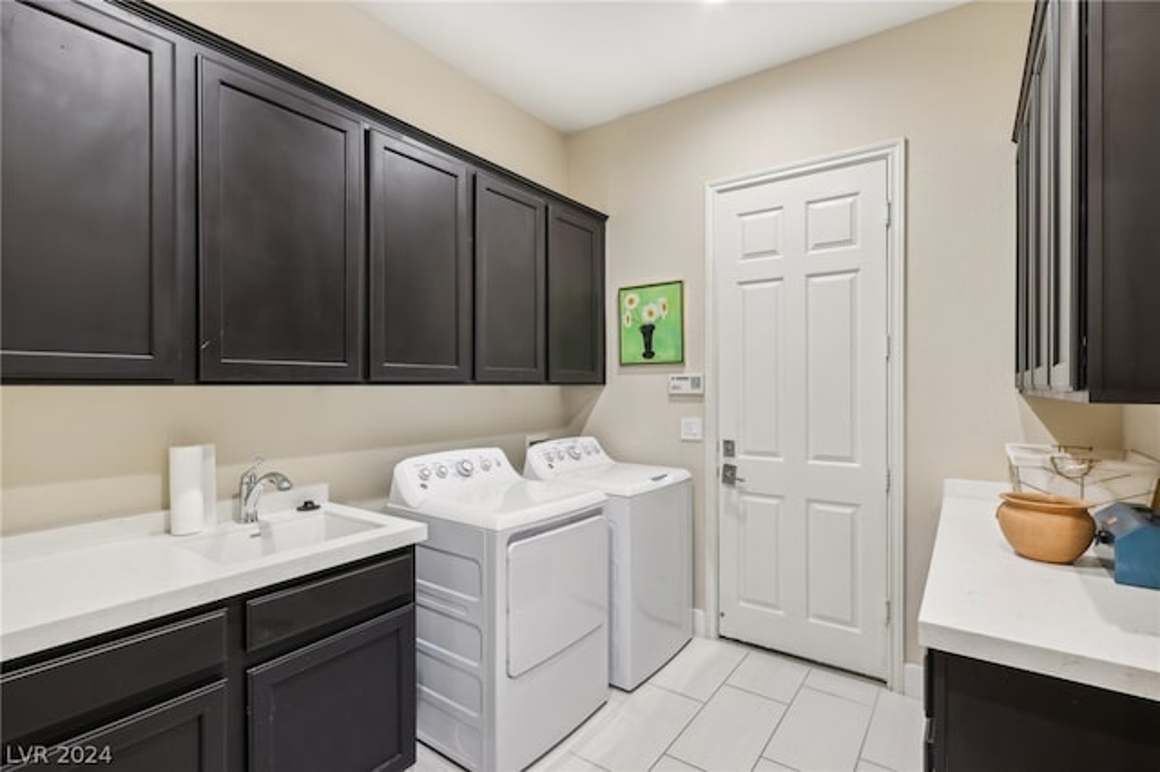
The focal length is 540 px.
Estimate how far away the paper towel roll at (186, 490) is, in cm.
168.7
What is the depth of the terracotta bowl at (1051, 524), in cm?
136.9
